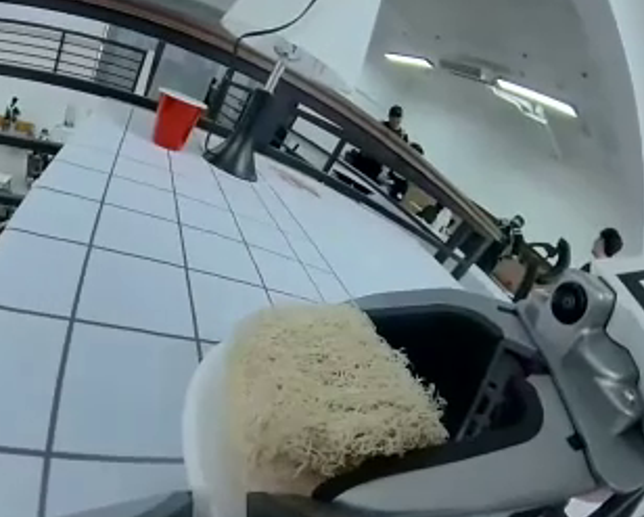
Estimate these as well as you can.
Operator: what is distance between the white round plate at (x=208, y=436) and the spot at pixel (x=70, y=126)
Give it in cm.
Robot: I'd say 518.6 centimeters.
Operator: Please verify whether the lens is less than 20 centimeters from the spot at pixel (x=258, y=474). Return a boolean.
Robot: True
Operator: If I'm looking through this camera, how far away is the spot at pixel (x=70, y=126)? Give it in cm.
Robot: Roughly 353.3 centimeters.
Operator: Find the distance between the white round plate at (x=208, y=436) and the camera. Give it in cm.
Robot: 11.2 centimeters, roughly.
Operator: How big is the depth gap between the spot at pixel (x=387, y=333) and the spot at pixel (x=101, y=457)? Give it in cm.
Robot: Roughly 8.9 centimeters.
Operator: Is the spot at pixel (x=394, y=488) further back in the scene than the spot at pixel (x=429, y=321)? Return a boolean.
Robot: False
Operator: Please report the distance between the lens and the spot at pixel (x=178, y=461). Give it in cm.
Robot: I'd estimate 9.6 centimeters.
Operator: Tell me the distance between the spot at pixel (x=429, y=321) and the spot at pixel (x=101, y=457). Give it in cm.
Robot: That's roughly 15.9 centimeters.
